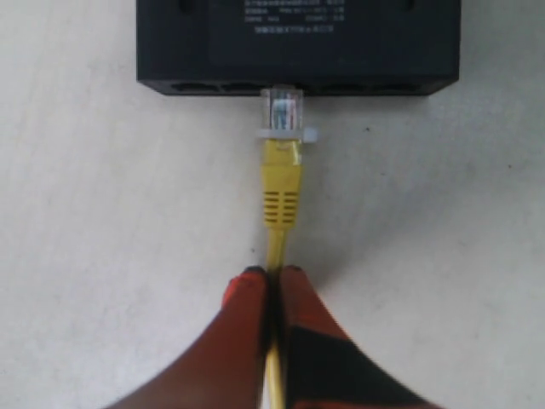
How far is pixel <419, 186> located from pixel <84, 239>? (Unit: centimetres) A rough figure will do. Around 11cm
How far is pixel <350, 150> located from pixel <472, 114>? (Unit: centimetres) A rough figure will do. Around 4cm
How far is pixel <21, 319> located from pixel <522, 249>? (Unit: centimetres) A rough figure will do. Around 16cm
